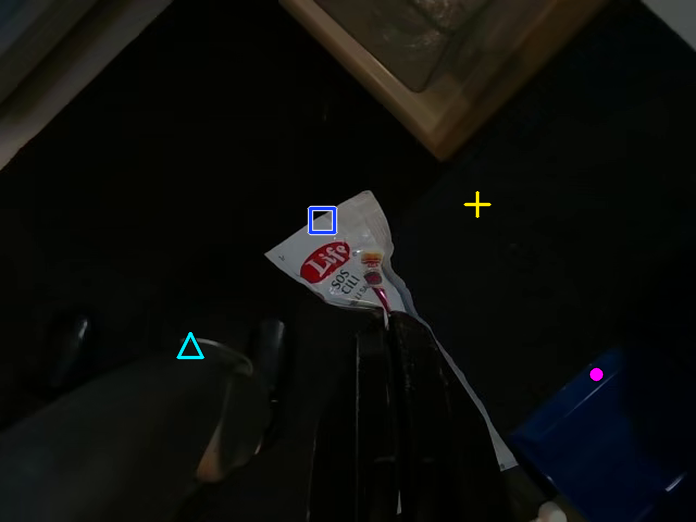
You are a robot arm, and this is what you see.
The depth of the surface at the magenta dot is 606 mm.
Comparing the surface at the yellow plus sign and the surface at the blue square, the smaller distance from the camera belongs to the surface at the blue square.
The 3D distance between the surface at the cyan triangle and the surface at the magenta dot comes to 552 mm.
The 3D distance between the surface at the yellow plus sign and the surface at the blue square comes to 534 mm.
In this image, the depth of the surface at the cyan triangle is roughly 317 mm.
